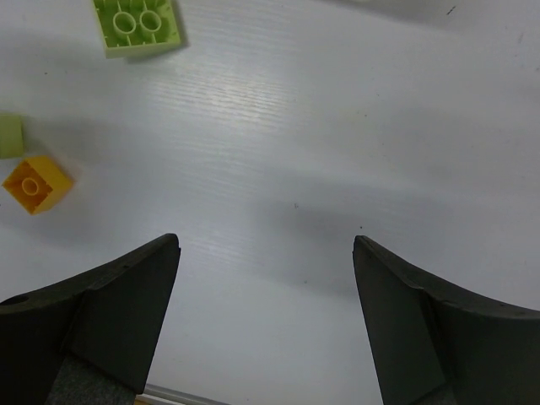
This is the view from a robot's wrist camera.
Question: If a laser pointer held at the light green lego @ (137, 27) put its dot on the orange-yellow lego @ (38, 185), in which direction across the image was it shining, right or left?
Answer: Left.

Question: Rotate the picture 270 degrees clockwise. Does the orange-yellow lego @ (38, 185) end up above or below the light green lego @ (137, 27)?
Answer: Below.

